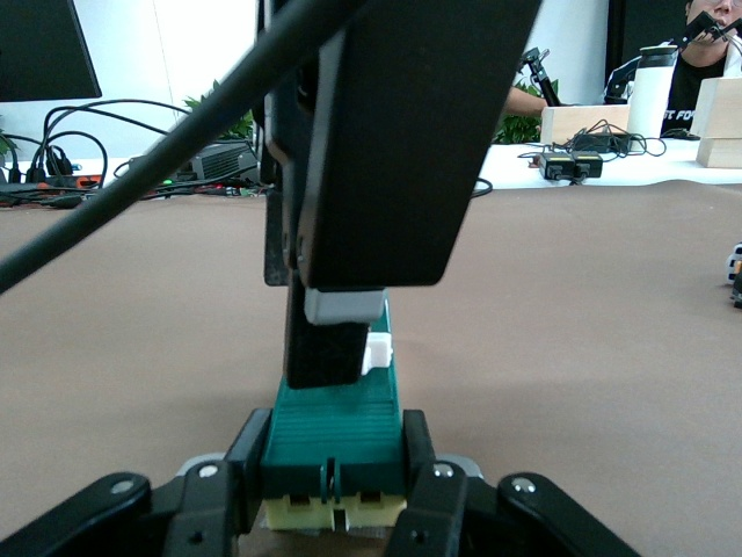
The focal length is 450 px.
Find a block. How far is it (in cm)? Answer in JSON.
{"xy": [562, 122], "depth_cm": 114.7}
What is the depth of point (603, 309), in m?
0.28
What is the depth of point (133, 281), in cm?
35.3
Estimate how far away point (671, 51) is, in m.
0.93
